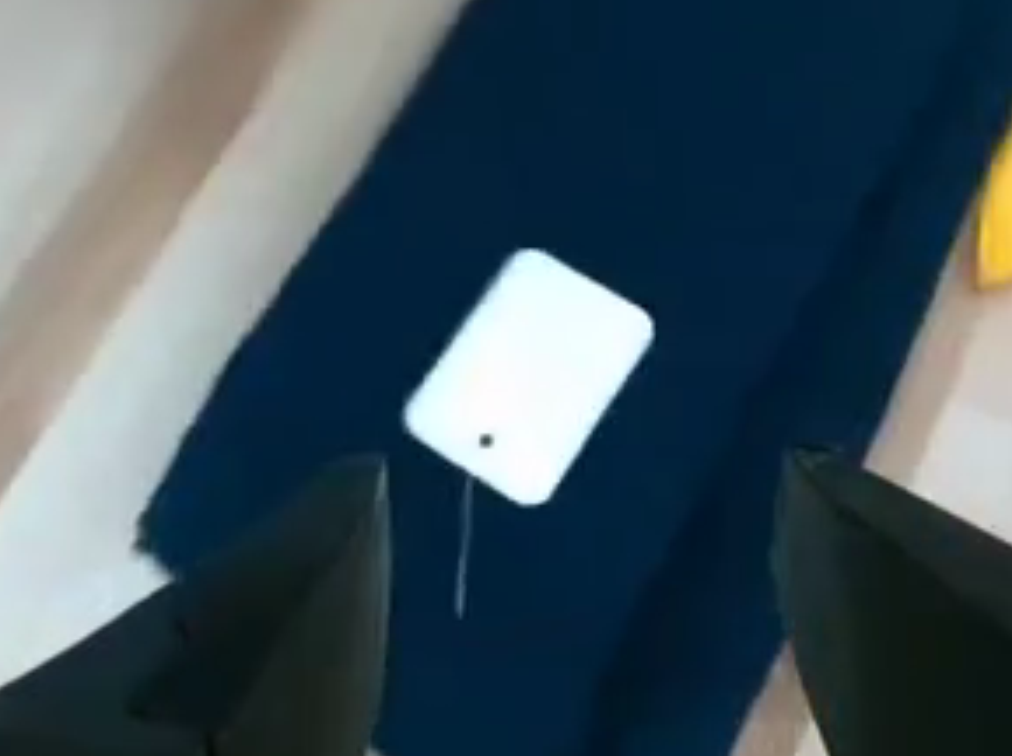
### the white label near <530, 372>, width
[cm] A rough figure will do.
4cm.

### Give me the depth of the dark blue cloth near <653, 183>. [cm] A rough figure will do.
26cm.

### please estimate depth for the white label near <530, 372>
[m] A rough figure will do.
0.24m.

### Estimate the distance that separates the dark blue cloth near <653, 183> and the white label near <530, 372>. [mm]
53mm.

